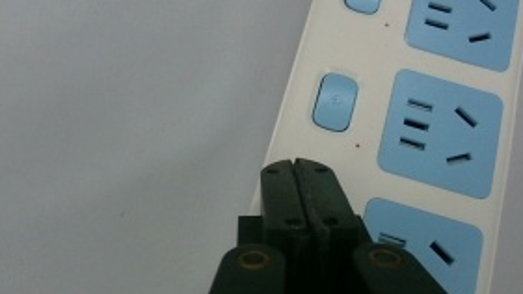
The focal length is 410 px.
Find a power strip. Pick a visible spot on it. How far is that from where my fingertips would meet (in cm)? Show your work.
Where the fingertips would meet: at (295, 192), depth ≈ 11.4 cm
Power strip: at (399, 108), depth ≈ 12.3 cm
Ahead = object depth - fingertip depth = 12.3 - 11.4 = 0.9 cm
Right of the fingertips ≈ 3.3 cm
Down from the fingertips ≈ -2.5 cm
Straight-line distance = √(ahead² + right² + down²) = √(0.9² + 3.3² + (-2.5)²) = 4.2 cm
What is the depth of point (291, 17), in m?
0.166
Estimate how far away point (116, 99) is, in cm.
15.4
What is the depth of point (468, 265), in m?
0.112
